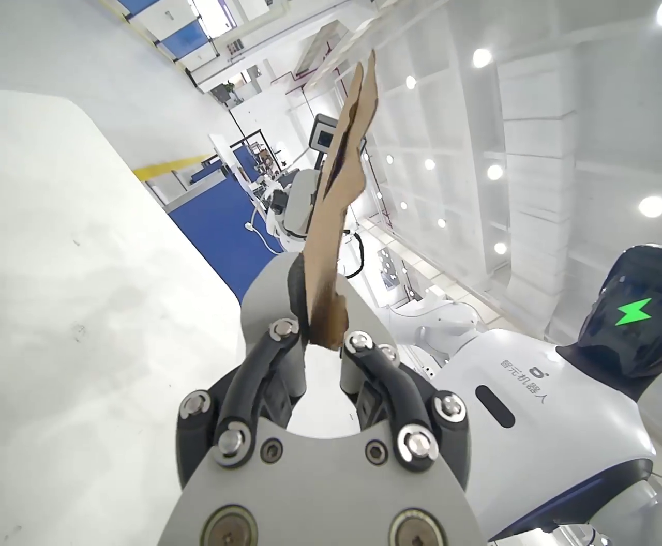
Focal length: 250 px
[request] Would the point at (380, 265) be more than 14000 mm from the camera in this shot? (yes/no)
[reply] No.
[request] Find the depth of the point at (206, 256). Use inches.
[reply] 46.8 in.
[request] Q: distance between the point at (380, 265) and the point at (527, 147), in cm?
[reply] 449.4 cm.
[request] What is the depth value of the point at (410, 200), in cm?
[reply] 606.4 cm.
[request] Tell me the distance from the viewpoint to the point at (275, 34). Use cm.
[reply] 471.9 cm.
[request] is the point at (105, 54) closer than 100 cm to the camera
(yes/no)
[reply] No.
